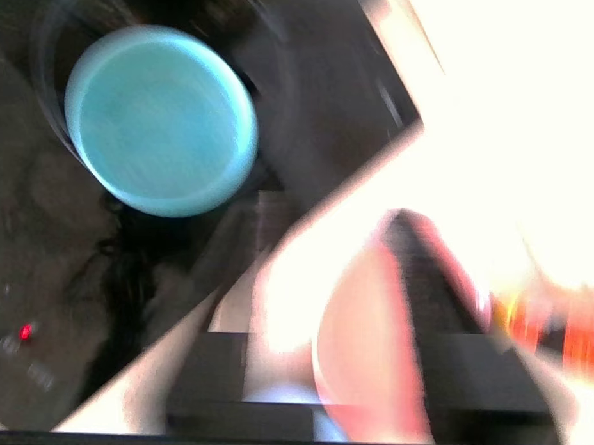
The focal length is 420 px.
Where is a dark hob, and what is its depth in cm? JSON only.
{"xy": [15, 248], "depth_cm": 29.9}
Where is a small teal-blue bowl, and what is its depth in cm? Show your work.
Location: (159, 110)
Endpoints: (97, 177), (226, 64)
Span in pixels = sqrt((226 - 97)^2 + (177 - 64)^2) = 171 px
Physical span: about 11.9 cm
Distance from the camera = focal length * physical span / span in pixels = 420 * 11.9 / 171 = 29.2 cm
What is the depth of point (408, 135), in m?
0.42
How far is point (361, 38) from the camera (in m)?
0.40
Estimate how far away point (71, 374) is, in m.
0.31
